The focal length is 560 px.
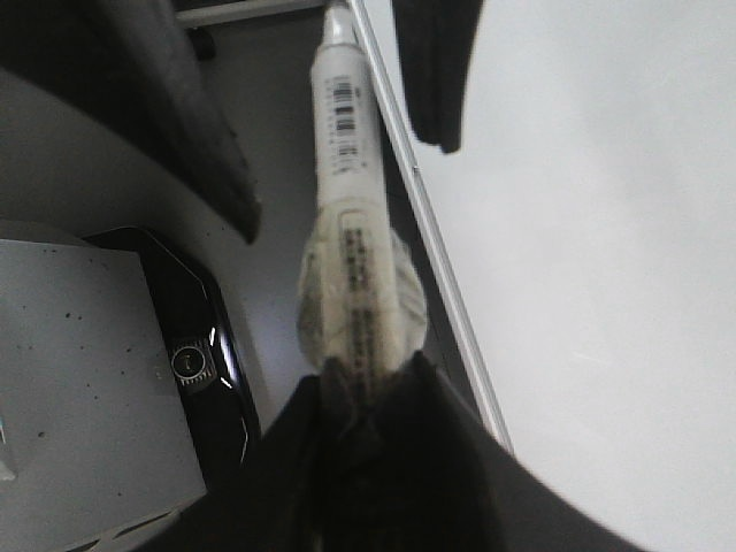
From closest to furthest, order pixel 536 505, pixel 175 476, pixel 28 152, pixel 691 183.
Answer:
1. pixel 536 505
2. pixel 691 183
3. pixel 175 476
4. pixel 28 152

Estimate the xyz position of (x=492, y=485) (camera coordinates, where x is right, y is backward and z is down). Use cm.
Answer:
(1.6, -7.2, 2.8)

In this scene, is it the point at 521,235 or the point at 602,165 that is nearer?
the point at 602,165

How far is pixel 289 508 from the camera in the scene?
0.225 feet

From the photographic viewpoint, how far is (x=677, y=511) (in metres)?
0.325

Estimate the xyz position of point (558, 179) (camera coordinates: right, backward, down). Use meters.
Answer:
(0.123, -0.360, -0.052)

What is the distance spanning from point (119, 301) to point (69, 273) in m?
0.104

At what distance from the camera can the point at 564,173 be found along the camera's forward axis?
35.7 centimetres

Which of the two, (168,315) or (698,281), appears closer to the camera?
(698,281)

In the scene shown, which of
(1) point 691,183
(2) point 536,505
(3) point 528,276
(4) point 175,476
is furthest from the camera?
(4) point 175,476

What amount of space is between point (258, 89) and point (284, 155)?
0.152 metres

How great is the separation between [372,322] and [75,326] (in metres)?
0.620

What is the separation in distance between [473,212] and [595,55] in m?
0.126

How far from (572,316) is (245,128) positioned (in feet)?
3.036

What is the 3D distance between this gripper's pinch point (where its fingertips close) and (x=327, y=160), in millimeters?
56

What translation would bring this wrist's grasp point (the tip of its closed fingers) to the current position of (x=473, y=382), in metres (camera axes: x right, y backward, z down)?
(0.078, -0.306, 0.057)

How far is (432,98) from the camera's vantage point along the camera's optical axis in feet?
0.389

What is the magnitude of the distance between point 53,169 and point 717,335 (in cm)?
110.0

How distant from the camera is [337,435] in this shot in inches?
3.47

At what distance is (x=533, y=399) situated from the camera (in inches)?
15.28

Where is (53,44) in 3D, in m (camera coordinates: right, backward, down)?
(-0.047, -0.087, -0.033)

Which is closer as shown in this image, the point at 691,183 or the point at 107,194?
the point at 691,183

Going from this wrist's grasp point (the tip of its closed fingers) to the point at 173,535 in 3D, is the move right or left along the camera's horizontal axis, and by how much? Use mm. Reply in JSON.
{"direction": "left", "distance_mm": 24}

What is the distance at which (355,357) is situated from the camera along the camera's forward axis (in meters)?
0.108

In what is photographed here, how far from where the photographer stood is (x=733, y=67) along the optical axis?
0.941 feet

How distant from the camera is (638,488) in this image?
341 mm

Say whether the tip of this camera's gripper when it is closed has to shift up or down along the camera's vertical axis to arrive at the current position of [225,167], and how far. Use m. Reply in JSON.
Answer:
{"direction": "up", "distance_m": 0.052}
